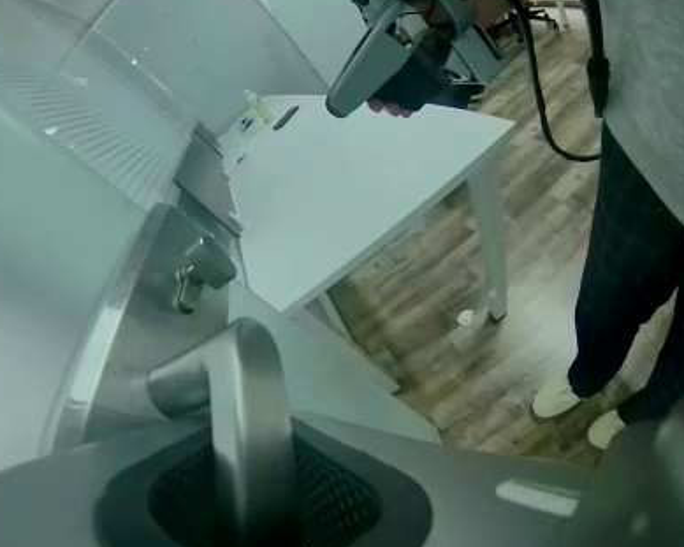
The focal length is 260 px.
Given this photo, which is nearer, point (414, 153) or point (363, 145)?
point (414, 153)

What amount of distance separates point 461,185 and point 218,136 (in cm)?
189.7

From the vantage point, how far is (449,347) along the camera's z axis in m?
0.97

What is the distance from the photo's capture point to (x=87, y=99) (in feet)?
1.32

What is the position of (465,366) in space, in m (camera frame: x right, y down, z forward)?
(0.437, 0.313, 0.907)

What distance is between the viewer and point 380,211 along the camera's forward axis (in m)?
0.46

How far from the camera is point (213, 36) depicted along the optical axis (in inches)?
60.20

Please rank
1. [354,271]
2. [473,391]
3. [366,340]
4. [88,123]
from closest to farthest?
[88,123], [473,391], [366,340], [354,271]

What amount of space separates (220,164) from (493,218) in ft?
3.71

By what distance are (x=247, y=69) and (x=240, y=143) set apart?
3.581 ft

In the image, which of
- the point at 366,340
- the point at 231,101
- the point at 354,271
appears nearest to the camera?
the point at 366,340

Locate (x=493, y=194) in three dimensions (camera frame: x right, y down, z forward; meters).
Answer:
(0.333, -0.167, 0.565)

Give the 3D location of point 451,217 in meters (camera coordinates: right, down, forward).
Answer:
(0.527, -0.264, 1.287)

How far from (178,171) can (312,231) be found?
0.36 metres

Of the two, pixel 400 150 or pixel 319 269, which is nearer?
pixel 319 269

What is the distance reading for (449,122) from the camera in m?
0.50

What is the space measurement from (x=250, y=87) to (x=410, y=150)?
2.12 m

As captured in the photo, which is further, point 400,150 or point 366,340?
point 366,340

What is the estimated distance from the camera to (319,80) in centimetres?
211.1

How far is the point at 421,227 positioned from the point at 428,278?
301mm

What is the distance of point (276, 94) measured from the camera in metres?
2.03

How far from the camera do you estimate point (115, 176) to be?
35.0 centimetres

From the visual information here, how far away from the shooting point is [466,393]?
0.86 meters
